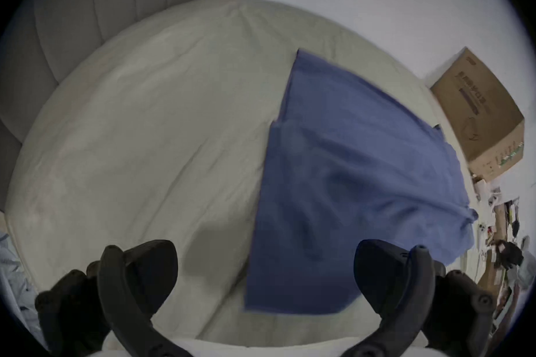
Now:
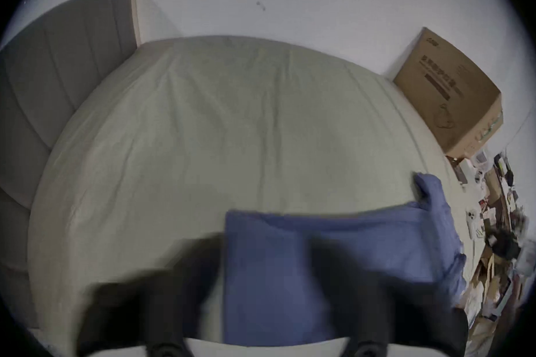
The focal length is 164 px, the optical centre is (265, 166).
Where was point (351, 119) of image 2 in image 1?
[392, 85]
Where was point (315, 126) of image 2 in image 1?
[365, 73]
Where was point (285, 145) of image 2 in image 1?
[342, 70]
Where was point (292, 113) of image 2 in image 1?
[346, 59]
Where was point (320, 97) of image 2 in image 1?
[368, 62]
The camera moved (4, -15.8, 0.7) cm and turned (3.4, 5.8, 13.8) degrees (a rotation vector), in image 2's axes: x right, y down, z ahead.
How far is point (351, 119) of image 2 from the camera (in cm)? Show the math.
Same point in image 1: (392, 85)
Lens distortion: too large to triangulate
Estimated depth ≈ 36.4 cm
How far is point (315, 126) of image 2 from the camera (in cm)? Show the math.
Same point in image 1: (365, 73)
Lens distortion: too large to triangulate
Estimated depth ≈ 31.7 cm
